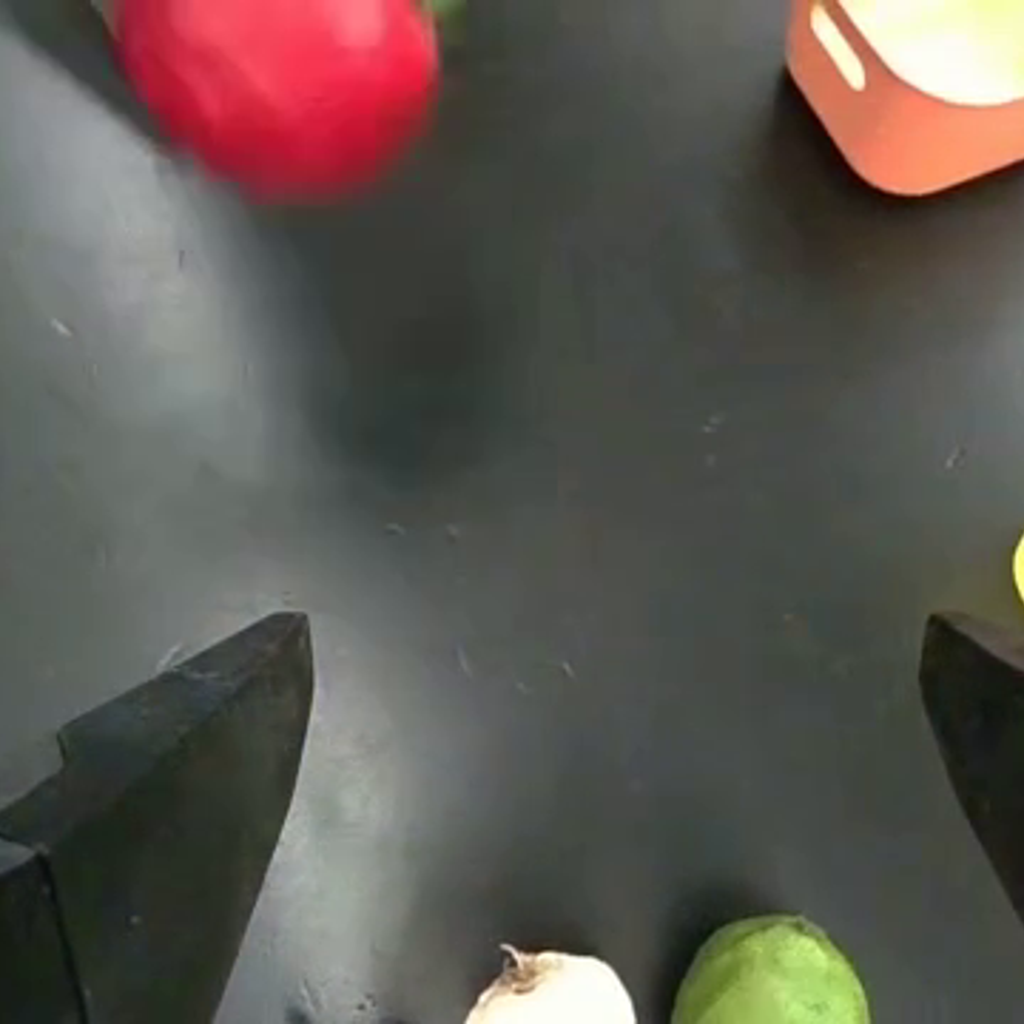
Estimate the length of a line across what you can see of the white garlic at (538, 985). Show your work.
True size: about 3.1 cm
Edges: (490, 985), (621, 985)
Size in the image = 621 - 490 = 131 px
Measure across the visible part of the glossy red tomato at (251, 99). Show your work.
True size: about 5.9 cm
Edges: (143, 99), (433, 99)
Size in the image = 433 - 143 = 290 px
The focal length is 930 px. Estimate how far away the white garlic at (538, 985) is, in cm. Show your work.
Distance = focal length * true size / size in the image = 930 * 3.1 / 131 = 22.0 cm
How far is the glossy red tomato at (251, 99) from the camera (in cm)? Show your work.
Distance = focal length * true size / size in the image = 930 * 5.9 / 290 = 18.9 cm
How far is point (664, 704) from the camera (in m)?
0.270
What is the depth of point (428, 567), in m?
0.283
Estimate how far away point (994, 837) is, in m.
0.094
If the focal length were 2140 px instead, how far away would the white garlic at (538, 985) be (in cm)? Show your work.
Distance = focal length * true size / size in the image = 2140 * 3.1 / 131 = 50.6 cm
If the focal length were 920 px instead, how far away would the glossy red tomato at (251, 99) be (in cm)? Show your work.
Distance = focal length * true size / size in the image = 920 * 5.9 / 290 = 18.7 cm
